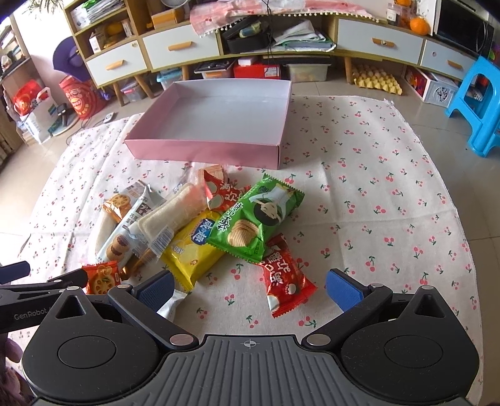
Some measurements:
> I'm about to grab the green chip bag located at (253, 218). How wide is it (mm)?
47 mm
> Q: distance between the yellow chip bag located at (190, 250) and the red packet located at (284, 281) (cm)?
10.5 cm
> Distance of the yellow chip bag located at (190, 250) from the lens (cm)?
24.6 cm
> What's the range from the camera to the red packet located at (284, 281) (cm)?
21.5 cm
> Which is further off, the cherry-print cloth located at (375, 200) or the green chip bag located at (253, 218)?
the cherry-print cloth
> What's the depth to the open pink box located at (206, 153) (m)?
0.323 m
